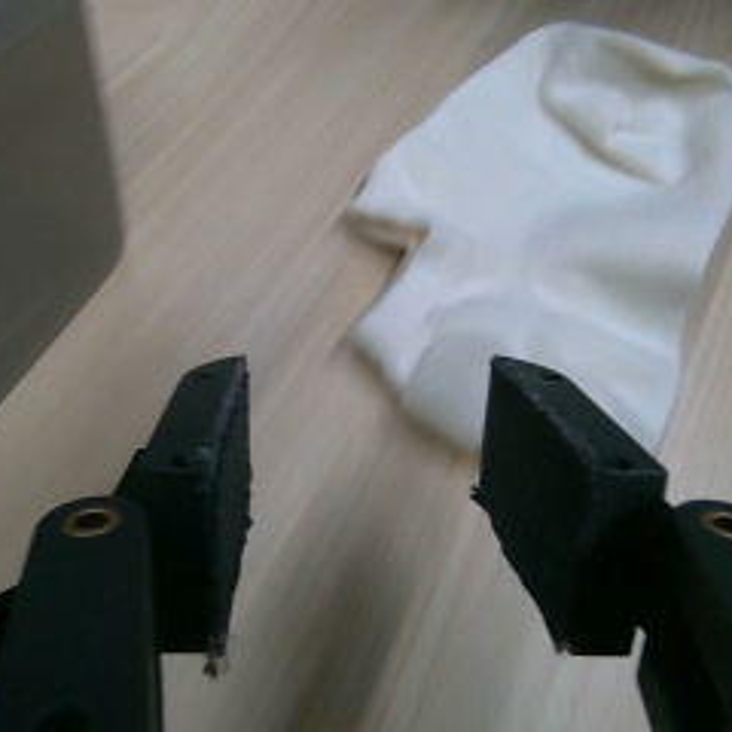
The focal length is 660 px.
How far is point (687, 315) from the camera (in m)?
0.165
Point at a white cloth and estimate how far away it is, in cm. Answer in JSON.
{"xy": [556, 190], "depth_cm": 18.6}
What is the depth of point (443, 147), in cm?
18.8
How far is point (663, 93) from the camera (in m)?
0.202
